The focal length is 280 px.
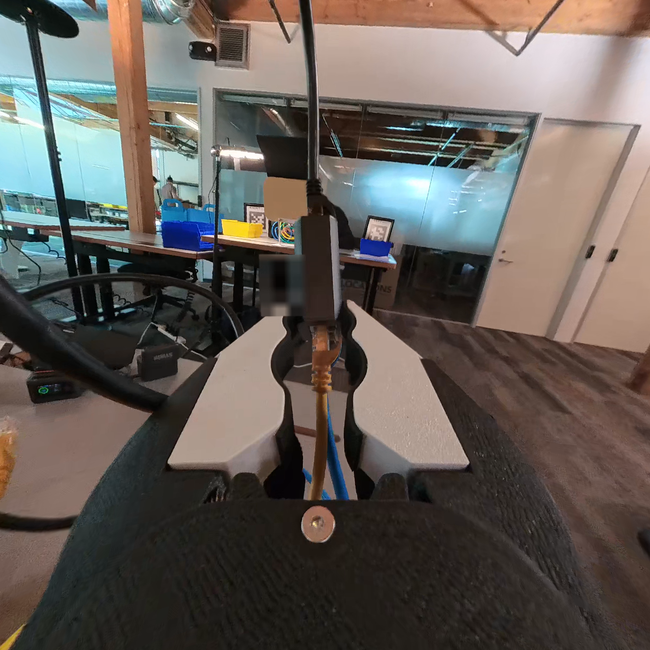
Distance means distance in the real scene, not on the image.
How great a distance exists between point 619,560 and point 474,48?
4201 millimetres

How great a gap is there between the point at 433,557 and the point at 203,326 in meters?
2.780

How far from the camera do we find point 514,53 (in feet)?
9.597

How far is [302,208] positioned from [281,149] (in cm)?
30.5

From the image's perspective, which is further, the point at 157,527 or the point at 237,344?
the point at 237,344

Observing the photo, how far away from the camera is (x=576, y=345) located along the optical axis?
362.5 cm

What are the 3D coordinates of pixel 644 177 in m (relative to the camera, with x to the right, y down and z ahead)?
(3.374, -1.565, 3.077)

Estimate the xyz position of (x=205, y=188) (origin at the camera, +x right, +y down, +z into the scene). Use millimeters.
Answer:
(-1611, -1837, 3785)

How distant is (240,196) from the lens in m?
3.854

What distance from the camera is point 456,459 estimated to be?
6.5 centimetres

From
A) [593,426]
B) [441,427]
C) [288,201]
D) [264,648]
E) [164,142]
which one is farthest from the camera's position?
[164,142]

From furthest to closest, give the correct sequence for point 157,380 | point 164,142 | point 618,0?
point 164,142 → point 618,0 → point 157,380

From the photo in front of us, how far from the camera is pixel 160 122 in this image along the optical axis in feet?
12.645

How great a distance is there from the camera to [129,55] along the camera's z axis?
7.583 ft

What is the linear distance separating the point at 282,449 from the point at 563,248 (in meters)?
4.513

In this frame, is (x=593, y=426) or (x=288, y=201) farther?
(x=593, y=426)

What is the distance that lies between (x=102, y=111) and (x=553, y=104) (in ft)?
18.255

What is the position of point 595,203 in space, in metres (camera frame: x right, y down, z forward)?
(3.038, -1.370, 3.257)

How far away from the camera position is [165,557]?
0.045 m

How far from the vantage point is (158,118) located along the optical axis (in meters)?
3.886

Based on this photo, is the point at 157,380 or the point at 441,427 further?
the point at 157,380

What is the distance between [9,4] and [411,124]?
3.335m

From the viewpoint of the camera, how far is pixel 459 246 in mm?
3658
